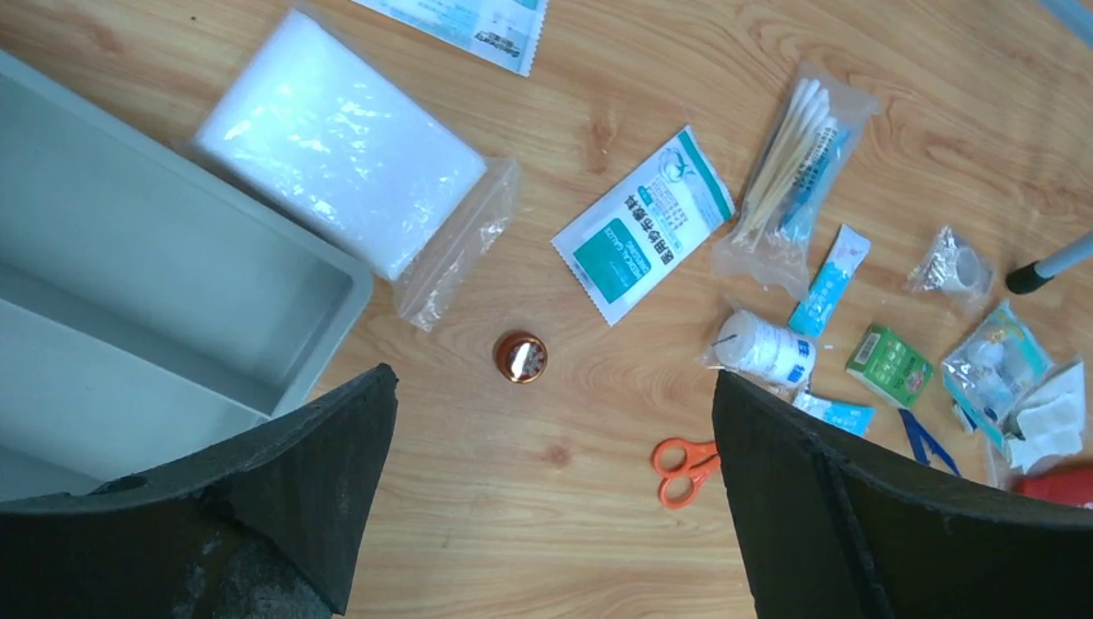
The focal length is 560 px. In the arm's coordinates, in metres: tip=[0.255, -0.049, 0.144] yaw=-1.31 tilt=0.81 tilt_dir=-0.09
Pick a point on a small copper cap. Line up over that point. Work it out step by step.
Small copper cap: pixel (522, 357)
Spot straight below the gripper: (457, 311)
Error right in the image ≈ 0.032 m
Error up in the image ≈ -0.024 m
Image right, in the arm's axes = (cos(yaw), sin(yaw)) = (cos(-1.31), sin(-1.31)) = (0.258, -0.966)
Image up, in the arm's axes = (-sin(yaw), cos(yaw)) = (0.966, 0.258)
Move = error right × image right + error up × image up = 0.032 × (0.258, -0.966) + (-0.024) × (0.966, 0.258) = (-0.015, -0.037) m
Goal = tip + move = (0.255, -0.049) + (-0.015, -0.037) = (0.240, -0.086) m
Length of the move = √((-0.015)² + (-0.037)²) = 0.040 m
Lined up already (within 0.02 m)? 0.040 ≥ 0.02, so no
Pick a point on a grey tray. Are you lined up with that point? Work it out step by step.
Grey tray: pixel (155, 311)
Spot straight below the gripper: (457, 311)
Error right in the image ≈ -0.126 m
Error up in the image ≈ 0.005 m
Image right, in the arm's axes = (cos(yaw), sin(yaw)) = (cos(-1.31), sin(-1.31)) = (0.258, -0.966)
Image up, in the arm's axes = (-sin(yaw), cos(yaw)) = (0.966, 0.258)
Move = error right × image right + error up × image up = -0.126 × (0.258, -0.966) + 0.005 × (0.966, 0.258) = (-0.028, 0.123) m
Goal = tip + move = (0.255, -0.049) + (-0.028, 0.123) = (0.227, 0.074) m
Length of the move = √((-0.028)² + 0.123²) = 0.126 m
Lined up (within 0.02 m)? 0.126 ≥ 0.02, so no
